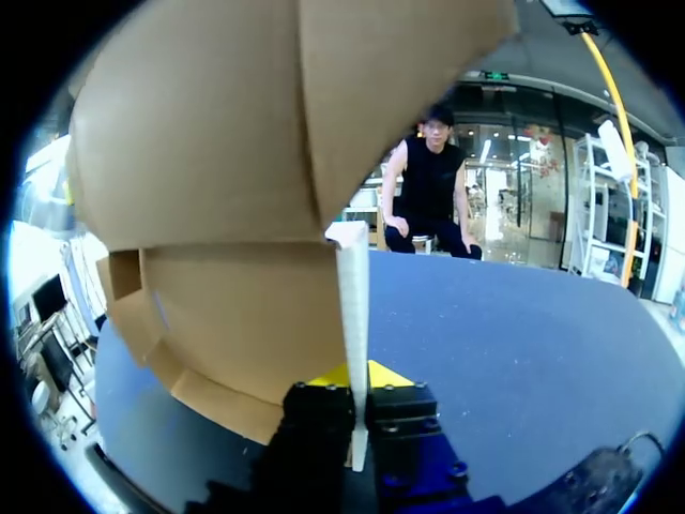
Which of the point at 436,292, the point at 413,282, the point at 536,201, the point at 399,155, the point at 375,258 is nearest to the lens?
the point at 436,292

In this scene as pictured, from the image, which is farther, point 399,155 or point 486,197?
point 486,197

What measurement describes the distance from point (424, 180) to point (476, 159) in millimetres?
3032

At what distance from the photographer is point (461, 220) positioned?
1.349 metres

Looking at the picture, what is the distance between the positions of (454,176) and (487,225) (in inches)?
112.15

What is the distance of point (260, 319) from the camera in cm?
12.6

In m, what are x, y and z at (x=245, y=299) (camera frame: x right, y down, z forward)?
(-0.067, 0.015, 0.122)

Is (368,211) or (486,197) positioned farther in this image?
(486,197)

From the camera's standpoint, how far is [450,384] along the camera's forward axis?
0.172 m

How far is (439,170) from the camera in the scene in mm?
1249

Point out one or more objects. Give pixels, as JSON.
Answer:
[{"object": "box panel", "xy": [234, 215]}]

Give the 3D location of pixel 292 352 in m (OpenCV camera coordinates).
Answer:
(-0.041, 0.049, 0.131)

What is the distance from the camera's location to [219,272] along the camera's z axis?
4.67 inches

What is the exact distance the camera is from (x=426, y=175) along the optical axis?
1.282m

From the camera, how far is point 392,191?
4.231 ft

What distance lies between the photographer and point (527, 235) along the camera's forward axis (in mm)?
3000

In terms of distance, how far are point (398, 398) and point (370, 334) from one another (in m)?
0.187

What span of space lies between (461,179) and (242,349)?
1.518m
